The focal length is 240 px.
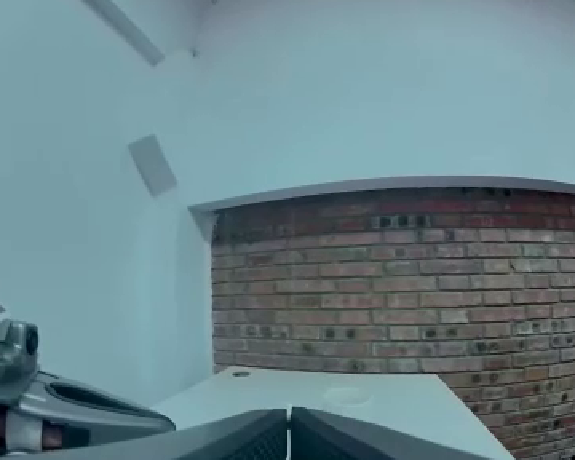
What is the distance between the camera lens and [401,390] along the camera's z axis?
0.557 metres

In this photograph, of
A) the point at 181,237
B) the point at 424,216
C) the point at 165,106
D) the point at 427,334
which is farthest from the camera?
the point at 165,106

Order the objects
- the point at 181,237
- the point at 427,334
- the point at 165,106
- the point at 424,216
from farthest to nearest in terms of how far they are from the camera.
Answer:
the point at 165,106 → the point at 181,237 → the point at 424,216 → the point at 427,334

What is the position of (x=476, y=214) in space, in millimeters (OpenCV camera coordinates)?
(699, -94, 787)

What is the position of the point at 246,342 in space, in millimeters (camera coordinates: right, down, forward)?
(-170, 448, 895)

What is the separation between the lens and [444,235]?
802 millimetres

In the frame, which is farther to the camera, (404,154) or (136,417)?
(404,154)

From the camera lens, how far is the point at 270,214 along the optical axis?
3.372ft

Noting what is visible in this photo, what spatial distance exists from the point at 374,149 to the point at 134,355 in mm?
1119

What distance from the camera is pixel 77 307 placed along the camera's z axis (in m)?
0.592

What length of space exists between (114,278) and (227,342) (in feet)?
1.672

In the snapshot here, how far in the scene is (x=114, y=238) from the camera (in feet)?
2.546

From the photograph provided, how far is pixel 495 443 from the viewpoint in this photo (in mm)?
233

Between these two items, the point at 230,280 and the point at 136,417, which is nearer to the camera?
the point at 136,417

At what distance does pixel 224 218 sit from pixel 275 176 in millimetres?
344

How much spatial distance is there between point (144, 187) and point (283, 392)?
939 millimetres

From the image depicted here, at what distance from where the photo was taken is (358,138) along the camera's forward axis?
845 millimetres

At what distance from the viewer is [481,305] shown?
68.5 centimetres

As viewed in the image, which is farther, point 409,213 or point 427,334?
point 409,213

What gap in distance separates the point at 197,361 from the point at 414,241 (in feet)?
3.150

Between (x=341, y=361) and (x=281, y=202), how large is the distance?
67.7 centimetres

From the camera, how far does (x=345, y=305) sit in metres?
0.830

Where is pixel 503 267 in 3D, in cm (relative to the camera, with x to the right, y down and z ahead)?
(78.4, 8.7, 70.0)
